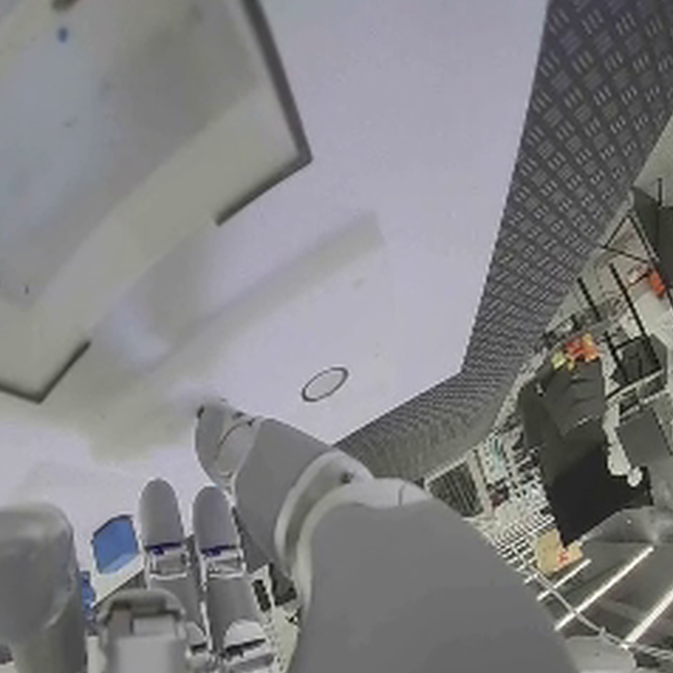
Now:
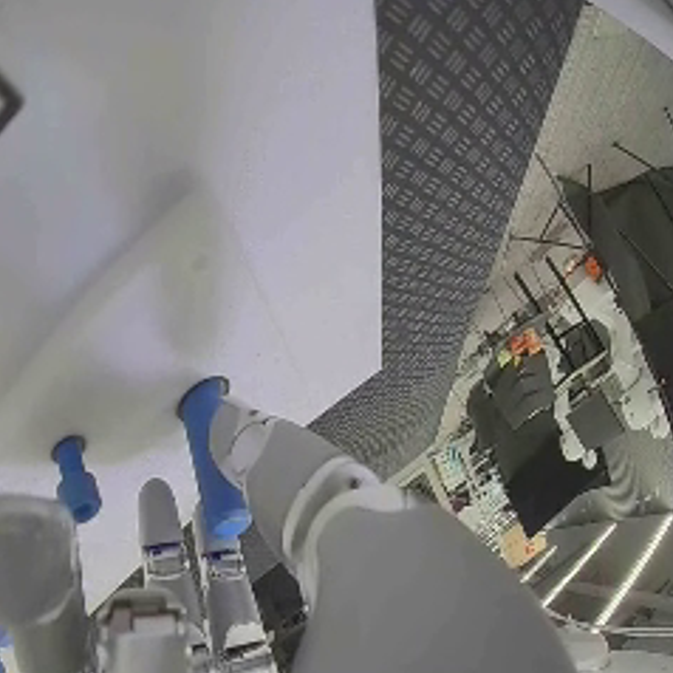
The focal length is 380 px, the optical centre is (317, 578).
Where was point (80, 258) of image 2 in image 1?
[274, 263]
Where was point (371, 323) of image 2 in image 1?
[463, 336]
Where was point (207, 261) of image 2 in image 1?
[361, 280]
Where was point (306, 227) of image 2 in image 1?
[437, 263]
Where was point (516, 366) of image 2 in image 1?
[570, 370]
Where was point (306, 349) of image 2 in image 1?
[409, 352]
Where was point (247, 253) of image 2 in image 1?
[390, 277]
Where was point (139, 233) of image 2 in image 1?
[322, 252]
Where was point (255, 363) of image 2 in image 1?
[371, 360]
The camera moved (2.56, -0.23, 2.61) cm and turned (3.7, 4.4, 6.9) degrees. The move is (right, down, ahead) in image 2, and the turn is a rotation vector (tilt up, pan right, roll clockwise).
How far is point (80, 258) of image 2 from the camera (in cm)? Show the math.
Match in image 1: (274, 263)
Lens distortion: too large to triangulate
Estimated depth ≈ 6.1 cm
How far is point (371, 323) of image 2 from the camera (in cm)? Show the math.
Match in image 1: (463, 336)
Lens distortion: too large to triangulate
Estimated depth ≈ 16.5 cm
